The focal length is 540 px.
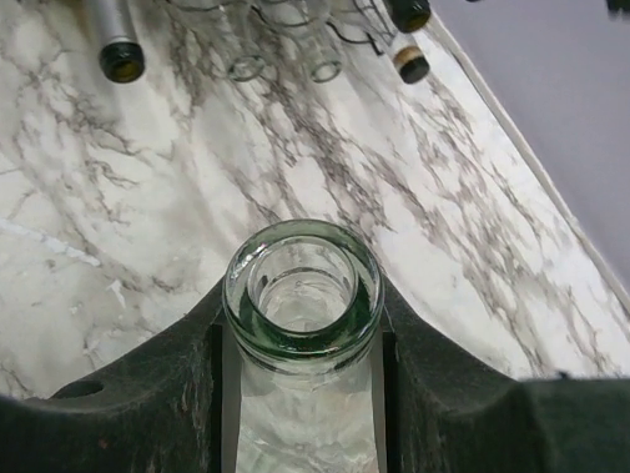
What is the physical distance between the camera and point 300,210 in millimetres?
434

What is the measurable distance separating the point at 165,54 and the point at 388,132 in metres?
0.228

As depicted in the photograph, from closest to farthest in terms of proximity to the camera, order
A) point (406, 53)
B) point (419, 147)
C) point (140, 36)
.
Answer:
1. point (140, 36)
2. point (406, 53)
3. point (419, 147)

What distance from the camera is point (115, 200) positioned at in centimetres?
35.6

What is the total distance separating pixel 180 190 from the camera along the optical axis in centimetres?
38.6

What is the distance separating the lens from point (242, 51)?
1.611ft

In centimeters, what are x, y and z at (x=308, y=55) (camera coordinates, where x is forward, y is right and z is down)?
(54.0, -0.6, -18.2)

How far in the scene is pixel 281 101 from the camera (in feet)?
1.595

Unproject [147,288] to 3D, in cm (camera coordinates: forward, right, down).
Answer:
(34.0, -10.3, 3.2)

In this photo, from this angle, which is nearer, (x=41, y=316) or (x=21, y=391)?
(x=21, y=391)

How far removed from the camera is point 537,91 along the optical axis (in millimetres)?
679

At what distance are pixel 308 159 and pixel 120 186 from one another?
0.546 feet

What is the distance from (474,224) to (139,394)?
0.514m

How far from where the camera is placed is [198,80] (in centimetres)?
44.6

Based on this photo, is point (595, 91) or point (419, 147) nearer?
point (419, 147)

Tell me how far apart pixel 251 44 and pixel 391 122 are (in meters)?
0.162

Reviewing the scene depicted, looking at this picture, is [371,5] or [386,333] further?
[371,5]

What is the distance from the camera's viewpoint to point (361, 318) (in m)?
0.106

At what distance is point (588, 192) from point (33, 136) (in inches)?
24.06

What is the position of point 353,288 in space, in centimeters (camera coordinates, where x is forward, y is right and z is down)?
(10.4, 0.7, 1.0)

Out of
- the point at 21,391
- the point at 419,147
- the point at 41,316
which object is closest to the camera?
the point at 21,391

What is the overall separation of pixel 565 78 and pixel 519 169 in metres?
0.127

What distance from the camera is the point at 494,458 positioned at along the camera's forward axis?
0.149ft
